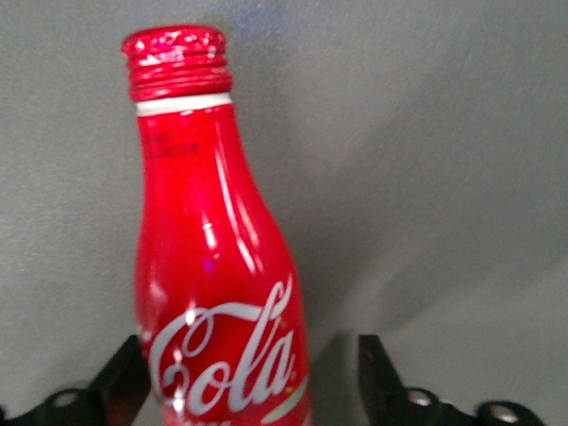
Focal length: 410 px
**Give me the depth of the coke bottle at <214, 302>. (in cm)**
10.7 centimetres

**is the spot at <222, 148> further away than 24 centimetres from cam
Answer yes or no.**
no

**How far is the spot at <28, 420> from where the picture was taken? (in cm)**
9.9 centimetres

**Is the spot at <296, 362> or the spot at <486, 314> the nearer one?**
the spot at <296, 362>

**how far away is the spot at <475, 381> from the camera in this shot
(in cm)**
18.0 centimetres

**What is the depth value of the spot at <198, 214>? (in cm)**
10.8 centimetres

**How far from the camera would you say the spot at <211, 361> is? (in cm)**
10.8 centimetres

